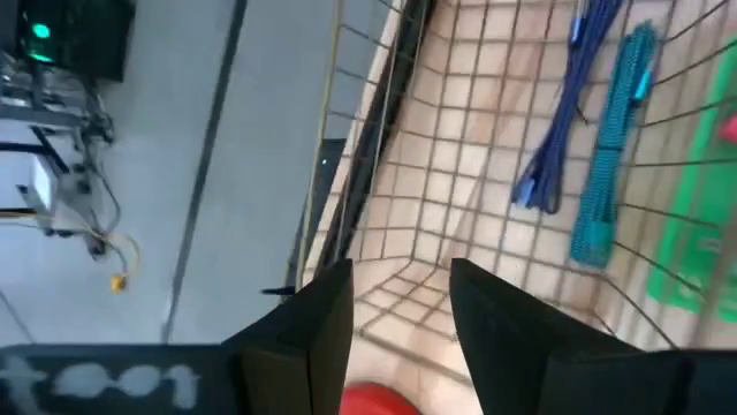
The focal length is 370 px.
The teal-green pen located at (617, 145) sits 0.27 m from the camera.
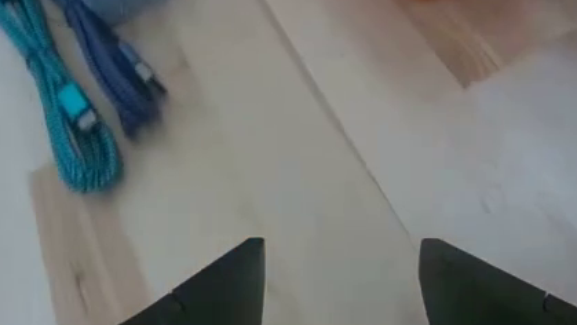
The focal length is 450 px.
The point at (287, 226) sits 0.15 m from the camera.
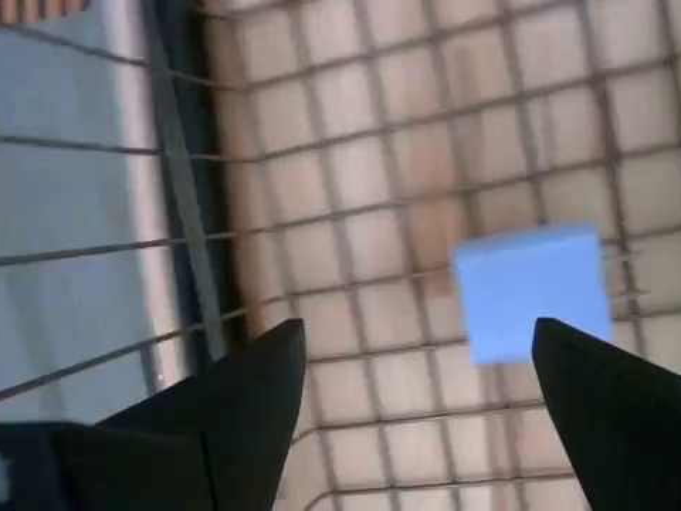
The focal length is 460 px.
The pale blue square block located at (528, 290) sits 0.14 m from the camera.
